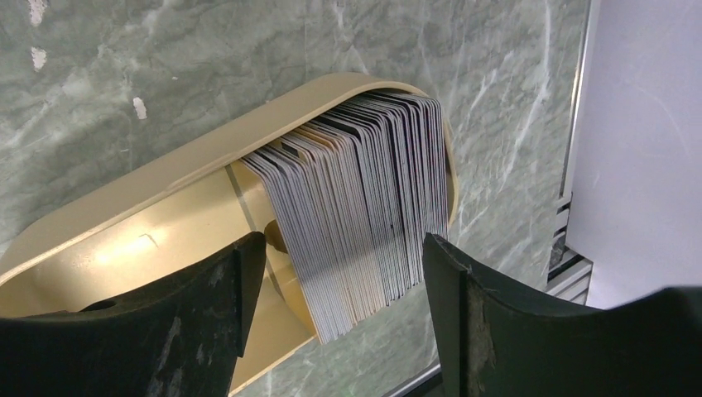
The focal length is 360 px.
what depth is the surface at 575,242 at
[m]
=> About 0.397 m.
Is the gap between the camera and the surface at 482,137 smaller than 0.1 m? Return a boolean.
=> False
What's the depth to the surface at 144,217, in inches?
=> Looks like 6.1 in.
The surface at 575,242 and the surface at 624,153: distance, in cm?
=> It comes to 12.8 cm.
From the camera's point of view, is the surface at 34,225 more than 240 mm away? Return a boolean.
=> False
